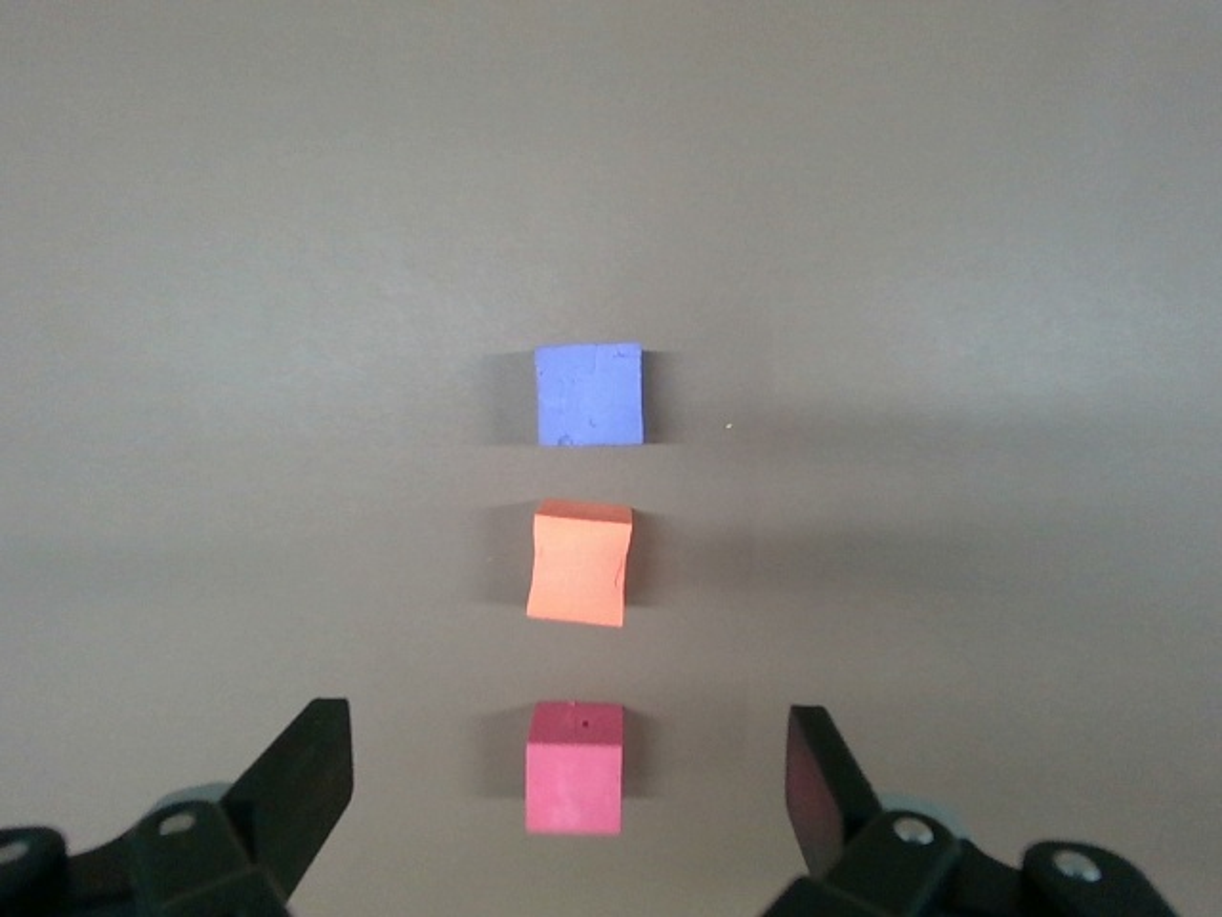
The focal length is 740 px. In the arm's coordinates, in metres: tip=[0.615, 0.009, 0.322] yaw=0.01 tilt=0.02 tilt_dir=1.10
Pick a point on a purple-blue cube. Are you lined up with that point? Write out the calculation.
Purple-blue cube: at (587, 394)
Spot straight below the gripper: (597, 535)
Error right in the picture ~ -0.004 m
Error up in the picture ~ 0.084 m
Picture right, in the arm's axes = (cos(yaw), sin(yaw)) = (cos(0.01), sin(0.01)) = (1.000, 0.010)
Picture up, in the arm's axes = (-sin(yaw), cos(yaw)) = (-0.010, 1.000)
Move = error right * picture right + error up * picture up = -0.004 * (1.000, 0.010) + 0.084 * (-0.010, 1.000) = (-0.005, 0.084) m
New position = tip + move = (0.615, 0.009) + (-0.005, 0.084) = (0.610, 0.093) m
Length of the move = sqrt((-0.005)**2 + 0.084**2) = 0.084 m
Lined up (within 0.02 m)? 0.084 >= 0.02, so no
